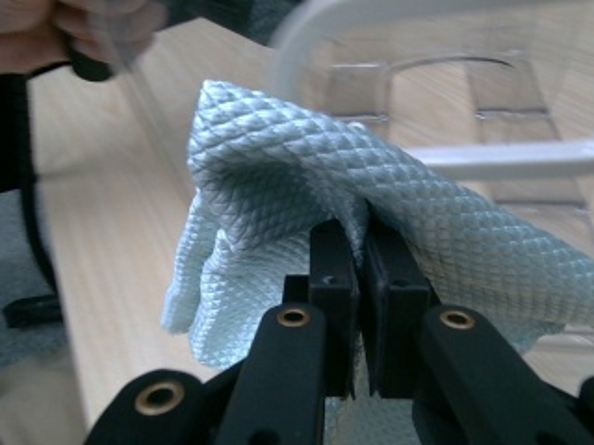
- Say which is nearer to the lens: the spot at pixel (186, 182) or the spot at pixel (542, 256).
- The spot at pixel (542, 256)
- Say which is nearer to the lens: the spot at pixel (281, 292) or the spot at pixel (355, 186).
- The spot at pixel (355, 186)
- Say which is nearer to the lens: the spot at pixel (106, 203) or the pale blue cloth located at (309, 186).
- The pale blue cloth located at (309, 186)
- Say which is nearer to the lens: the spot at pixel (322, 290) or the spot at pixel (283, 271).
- The spot at pixel (322, 290)
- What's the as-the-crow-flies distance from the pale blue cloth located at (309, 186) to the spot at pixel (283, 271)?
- Approximately 2.6 centimetres
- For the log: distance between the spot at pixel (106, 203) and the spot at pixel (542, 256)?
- Approximately 24.9 centimetres
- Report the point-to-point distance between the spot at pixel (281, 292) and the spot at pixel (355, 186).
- Approximately 4.2 centimetres
